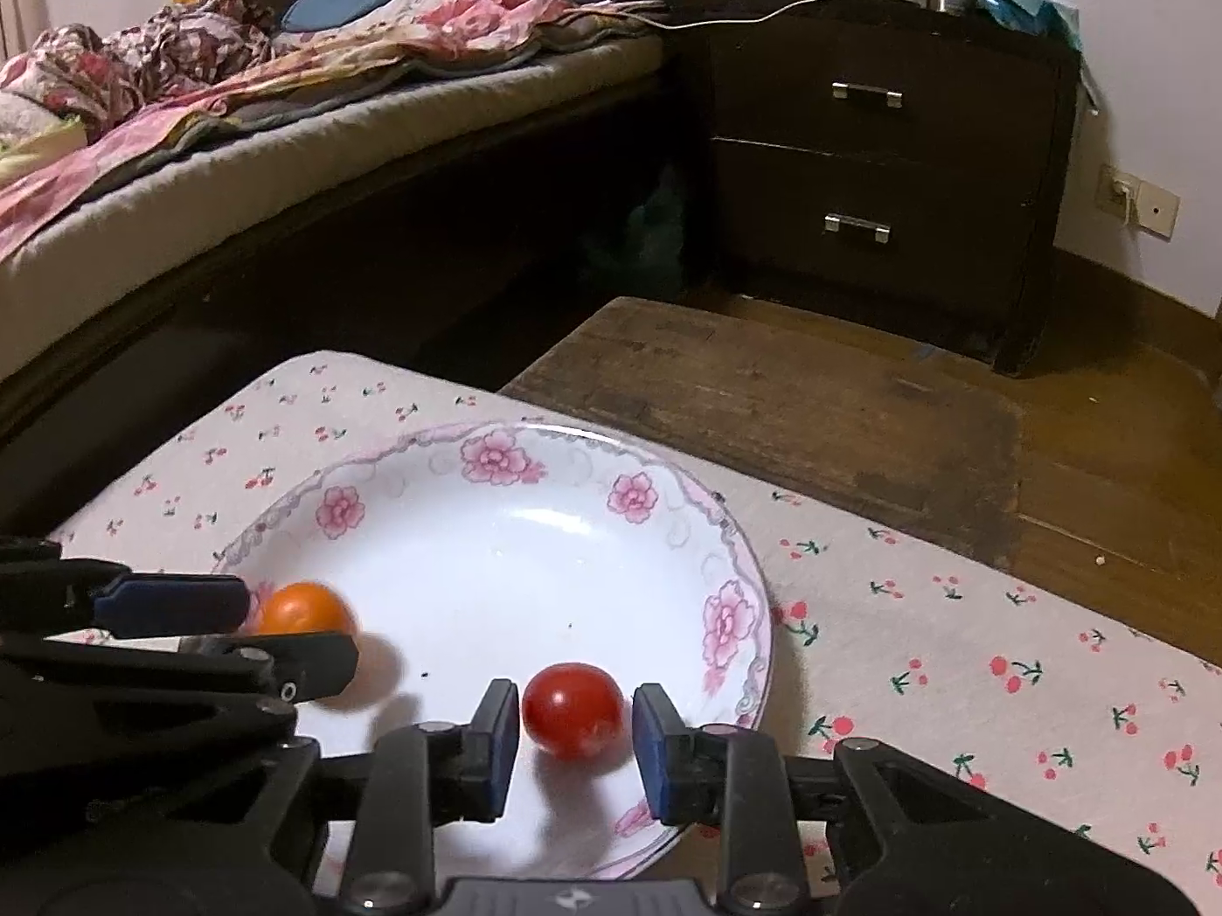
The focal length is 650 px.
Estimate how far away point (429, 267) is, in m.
0.526
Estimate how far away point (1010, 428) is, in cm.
29.5
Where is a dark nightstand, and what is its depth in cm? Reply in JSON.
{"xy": [884, 149], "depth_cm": 66.1}
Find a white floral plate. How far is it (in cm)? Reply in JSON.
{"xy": [481, 551], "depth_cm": 23.6}
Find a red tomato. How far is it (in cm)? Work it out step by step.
Location: (573, 705)
Edge pixels: (572, 662), (572, 759)
Span in the image = 759 - 662 = 97 px
Actual span ~ 2.6 cm
Distance from the camera = focal length * actual span / span in the image = 650 * 2.6 / 97 = 17.4 cm
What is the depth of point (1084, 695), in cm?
16.5
